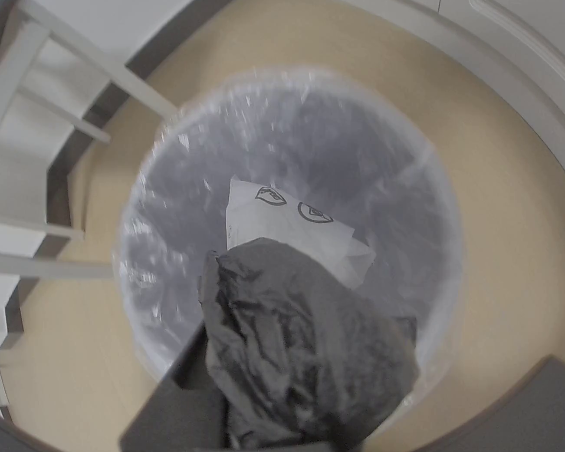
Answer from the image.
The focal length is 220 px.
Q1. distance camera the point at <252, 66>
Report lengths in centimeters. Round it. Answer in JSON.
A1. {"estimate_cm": 43}

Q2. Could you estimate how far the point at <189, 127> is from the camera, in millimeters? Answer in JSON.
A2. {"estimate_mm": 154}

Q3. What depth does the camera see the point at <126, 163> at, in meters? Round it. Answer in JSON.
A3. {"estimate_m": 0.51}

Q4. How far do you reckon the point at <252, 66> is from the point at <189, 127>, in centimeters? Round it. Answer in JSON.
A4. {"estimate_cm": 40}

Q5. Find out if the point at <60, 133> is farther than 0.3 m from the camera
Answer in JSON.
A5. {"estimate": true}

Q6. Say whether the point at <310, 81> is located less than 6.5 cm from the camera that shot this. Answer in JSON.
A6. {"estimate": false}

